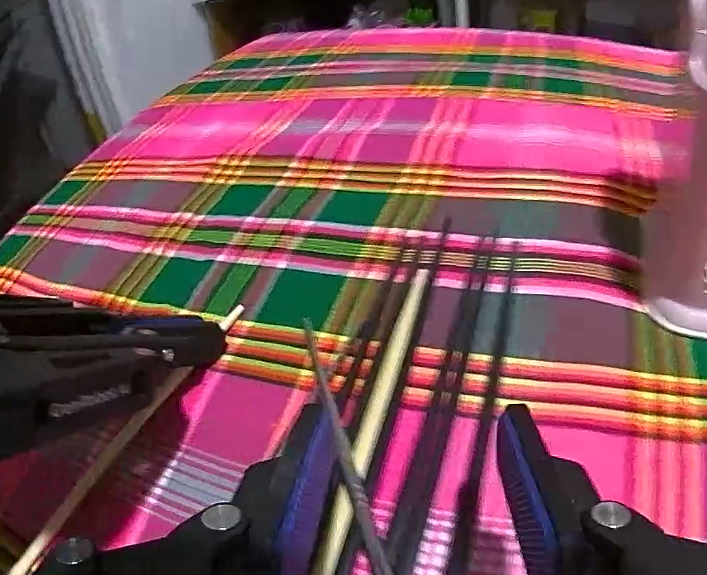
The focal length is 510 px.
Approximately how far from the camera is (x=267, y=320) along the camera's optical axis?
24.5 centimetres

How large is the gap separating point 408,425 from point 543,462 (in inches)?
3.91

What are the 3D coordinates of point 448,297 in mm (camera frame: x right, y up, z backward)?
(44, -5, -234)

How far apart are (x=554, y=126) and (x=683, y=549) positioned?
1.077ft

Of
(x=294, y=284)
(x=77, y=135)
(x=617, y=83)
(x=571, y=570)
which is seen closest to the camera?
(x=571, y=570)

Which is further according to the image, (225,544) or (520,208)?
(520,208)

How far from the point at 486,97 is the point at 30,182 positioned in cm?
244.2

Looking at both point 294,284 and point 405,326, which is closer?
point 405,326

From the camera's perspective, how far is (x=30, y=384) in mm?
112

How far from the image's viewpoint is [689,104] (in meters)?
0.159

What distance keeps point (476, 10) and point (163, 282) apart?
1324 millimetres

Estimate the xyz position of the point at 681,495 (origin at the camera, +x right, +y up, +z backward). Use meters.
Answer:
(0.115, -0.075, -0.142)

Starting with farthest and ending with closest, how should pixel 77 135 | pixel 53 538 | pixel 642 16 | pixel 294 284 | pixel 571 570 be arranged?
pixel 77 135, pixel 642 16, pixel 294 284, pixel 53 538, pixel 571 570

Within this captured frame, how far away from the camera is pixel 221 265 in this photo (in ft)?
0.921

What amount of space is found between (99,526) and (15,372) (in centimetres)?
9.7

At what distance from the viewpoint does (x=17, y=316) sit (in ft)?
0.576

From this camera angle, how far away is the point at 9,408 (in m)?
0.106

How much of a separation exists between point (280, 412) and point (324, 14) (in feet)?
4.701

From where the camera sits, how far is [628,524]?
6.9 centimetres

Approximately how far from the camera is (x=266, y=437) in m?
0.197

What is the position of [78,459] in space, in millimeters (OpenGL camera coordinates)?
(-129, -78, -201)

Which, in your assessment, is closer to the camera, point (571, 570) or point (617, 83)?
point (571, 570)

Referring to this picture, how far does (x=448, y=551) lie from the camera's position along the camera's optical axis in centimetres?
15.0
